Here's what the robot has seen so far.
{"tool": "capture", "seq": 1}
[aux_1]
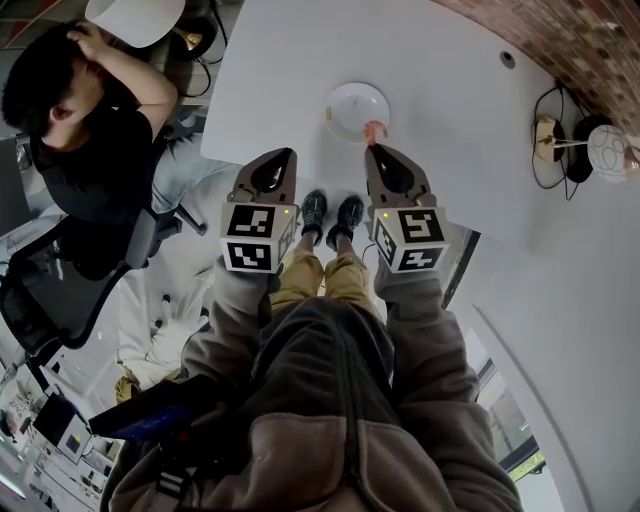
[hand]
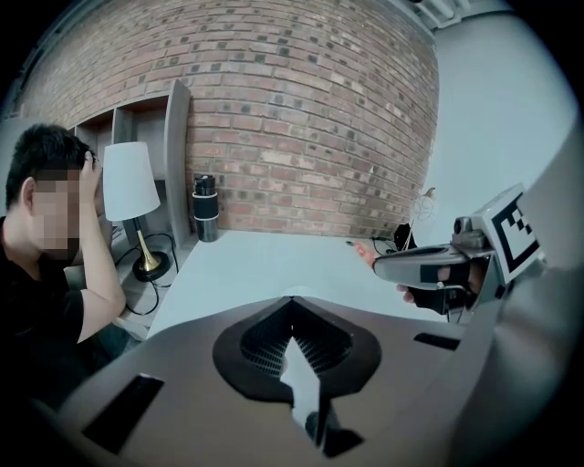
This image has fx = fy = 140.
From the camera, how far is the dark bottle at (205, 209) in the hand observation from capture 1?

That's 16.9 inches.

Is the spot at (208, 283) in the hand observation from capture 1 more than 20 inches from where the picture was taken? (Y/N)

N

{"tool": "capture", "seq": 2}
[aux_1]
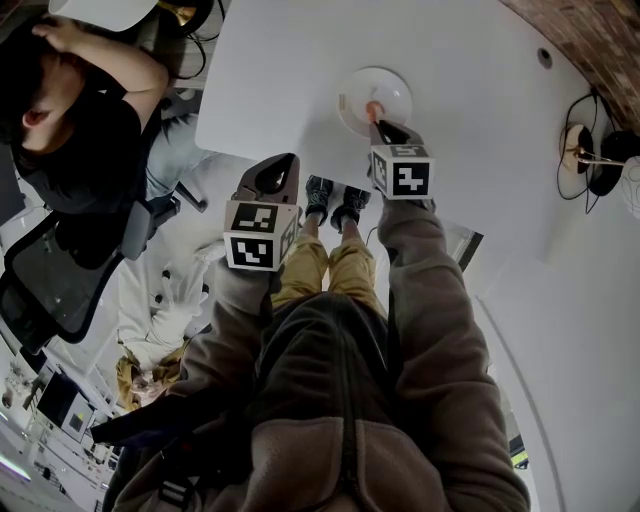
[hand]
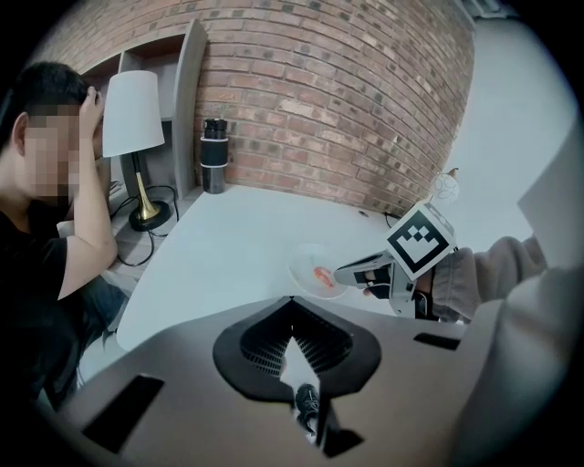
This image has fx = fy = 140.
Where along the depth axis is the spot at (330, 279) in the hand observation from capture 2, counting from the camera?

I'd estimate 11.1 inches.

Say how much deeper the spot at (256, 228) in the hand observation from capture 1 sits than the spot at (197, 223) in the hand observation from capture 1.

Around 7.2 inches, I think.

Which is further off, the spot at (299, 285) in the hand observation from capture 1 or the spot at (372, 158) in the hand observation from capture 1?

Farther: the spot at (372, 158) in the hand observation from capture 1

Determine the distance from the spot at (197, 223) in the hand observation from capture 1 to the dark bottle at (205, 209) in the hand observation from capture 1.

I get 2.8 inches.

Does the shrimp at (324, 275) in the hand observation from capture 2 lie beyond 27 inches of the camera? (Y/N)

N

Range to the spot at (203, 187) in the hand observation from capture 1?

Maybe 15.8 inches.

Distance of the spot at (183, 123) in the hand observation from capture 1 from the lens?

Estimated at 13.4 inches.

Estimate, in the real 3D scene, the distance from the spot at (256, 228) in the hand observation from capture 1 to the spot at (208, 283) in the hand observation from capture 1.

Just about 13.6 inches.

